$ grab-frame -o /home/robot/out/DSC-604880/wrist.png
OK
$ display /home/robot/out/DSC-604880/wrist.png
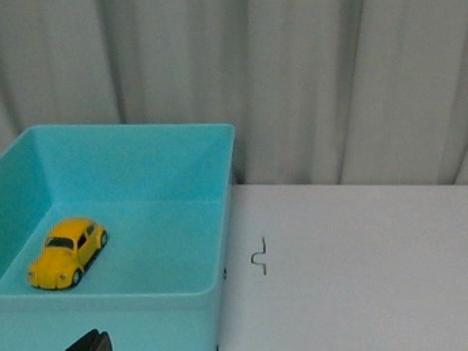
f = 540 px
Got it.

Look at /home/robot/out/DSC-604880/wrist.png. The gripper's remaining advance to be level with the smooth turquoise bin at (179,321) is 20.1 centimetres.
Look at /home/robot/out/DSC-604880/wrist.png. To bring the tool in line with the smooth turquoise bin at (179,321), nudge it left.
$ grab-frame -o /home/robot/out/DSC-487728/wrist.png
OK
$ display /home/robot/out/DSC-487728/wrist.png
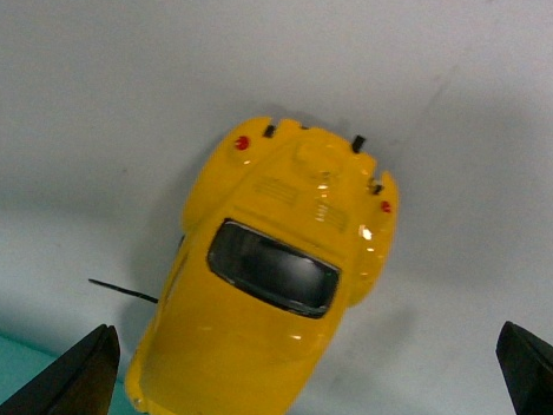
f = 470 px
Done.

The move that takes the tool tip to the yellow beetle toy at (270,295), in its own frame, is 0.6 centimetres left, 1.3 centimetres up and 0.5 centimetres back.
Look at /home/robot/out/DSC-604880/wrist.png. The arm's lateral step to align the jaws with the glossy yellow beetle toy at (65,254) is 19.8 centimetres left.
